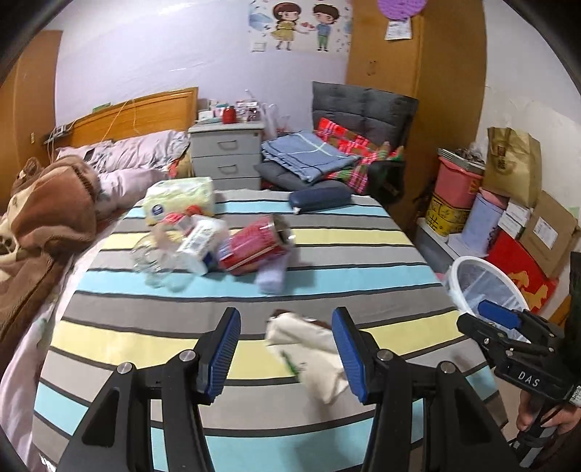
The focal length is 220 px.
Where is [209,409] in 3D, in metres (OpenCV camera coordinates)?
(-0.068, 0.135, 0.151)

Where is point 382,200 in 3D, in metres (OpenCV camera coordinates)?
(0.381, -0.218, 0.833)

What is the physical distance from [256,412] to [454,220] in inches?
45.43

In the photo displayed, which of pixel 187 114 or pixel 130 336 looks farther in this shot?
pixel 187 114

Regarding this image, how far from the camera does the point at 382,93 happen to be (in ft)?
2.039

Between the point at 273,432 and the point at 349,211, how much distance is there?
411mm

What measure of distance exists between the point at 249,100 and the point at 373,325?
4.949 feet

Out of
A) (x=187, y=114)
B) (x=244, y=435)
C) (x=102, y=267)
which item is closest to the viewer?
(x=244, y=435)

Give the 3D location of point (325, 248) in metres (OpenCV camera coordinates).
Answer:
(0.057, -0.008, 0.342)

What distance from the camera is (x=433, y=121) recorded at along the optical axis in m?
0.737

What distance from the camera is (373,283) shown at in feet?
0.954

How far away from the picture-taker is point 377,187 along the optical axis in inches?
26.12

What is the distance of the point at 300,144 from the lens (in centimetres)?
84.9

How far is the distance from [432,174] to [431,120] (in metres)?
0.298

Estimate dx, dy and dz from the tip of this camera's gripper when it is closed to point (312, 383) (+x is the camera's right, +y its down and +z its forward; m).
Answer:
(0.023, 0.083, 0.047)

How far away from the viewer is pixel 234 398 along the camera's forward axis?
0.536ft

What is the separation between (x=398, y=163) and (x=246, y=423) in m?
0.841

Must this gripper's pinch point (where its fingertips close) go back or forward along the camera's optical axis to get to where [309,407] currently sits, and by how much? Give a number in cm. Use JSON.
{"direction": "forward", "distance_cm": 3.2}

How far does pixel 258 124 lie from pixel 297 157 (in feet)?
1.423

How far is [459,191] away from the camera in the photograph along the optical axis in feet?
2.561

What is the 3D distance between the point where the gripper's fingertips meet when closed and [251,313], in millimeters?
121

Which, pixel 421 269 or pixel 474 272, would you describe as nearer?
pixel 421 269

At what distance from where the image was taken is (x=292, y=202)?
41.9 cm

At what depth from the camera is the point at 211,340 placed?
0.086 m

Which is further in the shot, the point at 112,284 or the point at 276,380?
the point at 112,284

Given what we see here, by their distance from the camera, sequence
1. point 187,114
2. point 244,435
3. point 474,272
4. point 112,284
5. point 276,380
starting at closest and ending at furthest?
point 244,435 → point 276,380 → point 112,284 → point 474,272 → point 187,114

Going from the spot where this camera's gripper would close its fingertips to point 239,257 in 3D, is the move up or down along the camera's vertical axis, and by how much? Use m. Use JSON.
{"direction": "up", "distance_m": 0.031}
